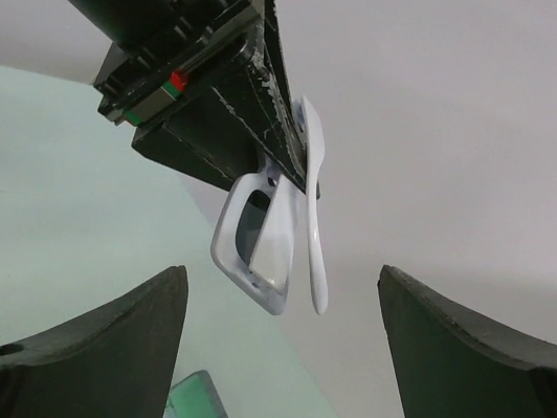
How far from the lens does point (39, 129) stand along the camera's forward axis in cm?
64.6

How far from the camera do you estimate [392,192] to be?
0.71 m

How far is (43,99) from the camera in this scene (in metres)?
0.70

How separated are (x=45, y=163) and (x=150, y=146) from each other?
51.9 cm

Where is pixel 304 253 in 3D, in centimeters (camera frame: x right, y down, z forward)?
(4.9, 8.4, 78.2)

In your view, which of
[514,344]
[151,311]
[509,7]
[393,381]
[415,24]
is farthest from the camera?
[393,381]

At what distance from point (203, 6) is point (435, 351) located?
13.1 cm

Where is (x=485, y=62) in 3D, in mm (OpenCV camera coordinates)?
(319, -225, 631)

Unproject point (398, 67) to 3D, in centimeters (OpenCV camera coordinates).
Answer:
(19.9, -23.4, 68.5)

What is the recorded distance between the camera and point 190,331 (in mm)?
618

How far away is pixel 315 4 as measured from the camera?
0.73 metres

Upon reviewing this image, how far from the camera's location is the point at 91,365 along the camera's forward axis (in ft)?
0.25

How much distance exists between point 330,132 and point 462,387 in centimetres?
68.9

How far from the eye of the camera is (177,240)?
73.4 cm

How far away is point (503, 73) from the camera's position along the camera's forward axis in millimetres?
622

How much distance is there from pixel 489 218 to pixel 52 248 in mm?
644

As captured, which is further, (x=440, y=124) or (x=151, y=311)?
(x=440, y=124)

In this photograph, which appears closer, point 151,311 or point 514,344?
point 514,344

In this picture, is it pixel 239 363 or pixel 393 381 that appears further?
pixel 393 381

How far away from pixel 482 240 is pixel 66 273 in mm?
619

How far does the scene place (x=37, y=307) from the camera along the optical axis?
464 mm

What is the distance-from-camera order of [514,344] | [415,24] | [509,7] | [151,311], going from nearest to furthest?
1. [514,344]
2. [151,311]
3. [509,7]
4. [415,24]

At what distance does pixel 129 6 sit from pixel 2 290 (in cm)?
41.8
